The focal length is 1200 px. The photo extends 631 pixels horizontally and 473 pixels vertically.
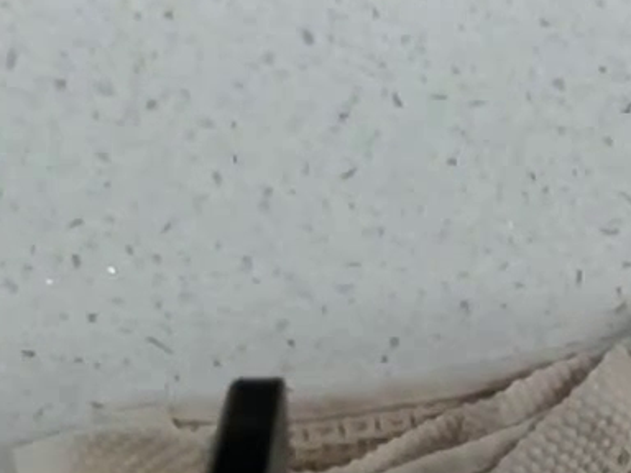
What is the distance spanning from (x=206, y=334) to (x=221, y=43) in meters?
0.066

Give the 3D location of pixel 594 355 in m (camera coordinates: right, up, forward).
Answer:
(0.063, -0.027, 0.266)

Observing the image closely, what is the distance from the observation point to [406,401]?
27.2 centimetres

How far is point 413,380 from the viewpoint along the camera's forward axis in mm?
271

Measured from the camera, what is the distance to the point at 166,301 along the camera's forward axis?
277 mm

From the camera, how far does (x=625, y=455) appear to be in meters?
0.266

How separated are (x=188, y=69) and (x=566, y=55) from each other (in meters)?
0.083

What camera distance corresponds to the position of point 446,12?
10.33 inches

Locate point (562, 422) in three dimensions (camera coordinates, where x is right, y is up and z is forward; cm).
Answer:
(5.6, -4.2, 26.7)

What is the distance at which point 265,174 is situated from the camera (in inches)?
10.66

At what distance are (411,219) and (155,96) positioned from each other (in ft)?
0.208

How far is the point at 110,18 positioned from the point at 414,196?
0.078 metres

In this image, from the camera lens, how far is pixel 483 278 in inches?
10.52

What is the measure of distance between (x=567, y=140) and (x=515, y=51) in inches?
0.89

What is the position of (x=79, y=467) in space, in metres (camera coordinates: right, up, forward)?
(-0.053, -0.052, 0.272)

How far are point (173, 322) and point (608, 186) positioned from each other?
103 millimetres

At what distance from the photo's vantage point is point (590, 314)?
26.5cm

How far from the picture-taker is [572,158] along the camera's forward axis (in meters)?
0.262
